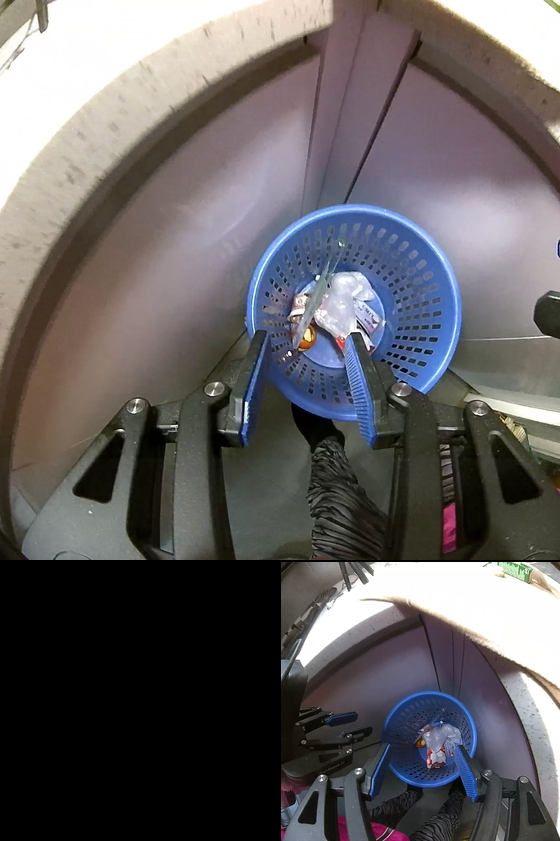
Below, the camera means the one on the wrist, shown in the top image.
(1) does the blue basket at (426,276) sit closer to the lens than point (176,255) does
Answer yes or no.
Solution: No
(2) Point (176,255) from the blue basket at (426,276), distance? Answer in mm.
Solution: The segment joining point (176,255) and the blue basket at (426,276) has a length of 306 mm.
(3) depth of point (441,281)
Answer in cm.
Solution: The camera is separated from point (441,281) by 29.0 cm.
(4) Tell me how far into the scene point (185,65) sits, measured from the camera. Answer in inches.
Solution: The distance from the camera to point (185,65) is 2.6 in.
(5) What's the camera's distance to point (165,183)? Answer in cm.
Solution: Along the camera's viewing axis, point (165,183) is 12.8 cm out.
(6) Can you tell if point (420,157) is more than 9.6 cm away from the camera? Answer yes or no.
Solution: Yes
